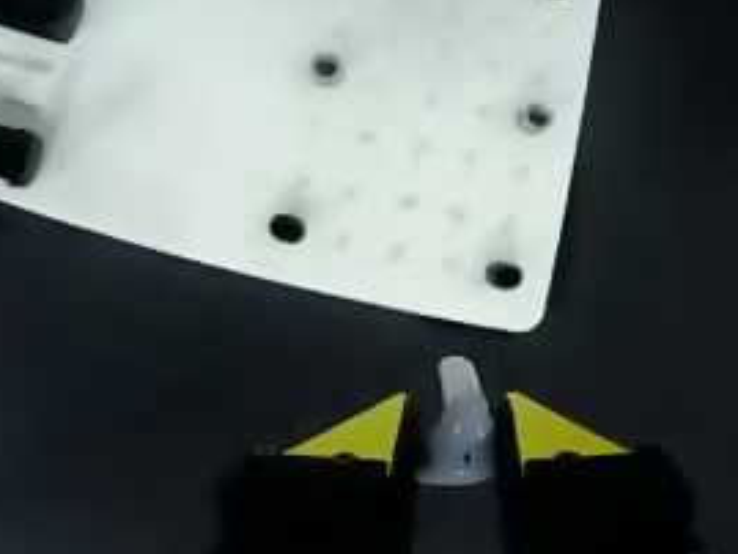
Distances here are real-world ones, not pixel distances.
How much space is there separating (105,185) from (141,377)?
7.7 cm

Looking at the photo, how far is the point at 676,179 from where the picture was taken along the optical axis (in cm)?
21.9

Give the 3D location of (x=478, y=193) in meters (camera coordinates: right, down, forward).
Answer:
(0.041, -0.031, 0.213)

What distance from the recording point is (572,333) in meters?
0.223

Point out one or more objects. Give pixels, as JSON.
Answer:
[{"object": "small pale earbud", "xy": [456, 404]}]

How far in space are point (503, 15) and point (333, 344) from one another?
0.477 ft

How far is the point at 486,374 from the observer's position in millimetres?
224

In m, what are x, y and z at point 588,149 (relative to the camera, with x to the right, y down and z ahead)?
(0.088, -0.051, 0.218)

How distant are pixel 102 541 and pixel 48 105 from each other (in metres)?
0.192

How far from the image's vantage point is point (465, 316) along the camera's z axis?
21.6cm

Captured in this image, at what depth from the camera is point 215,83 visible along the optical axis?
21.0 centimetres

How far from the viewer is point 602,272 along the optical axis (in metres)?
0.221

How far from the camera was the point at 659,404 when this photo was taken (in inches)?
8.88

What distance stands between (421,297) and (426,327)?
14mm

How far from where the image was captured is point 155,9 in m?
0.209
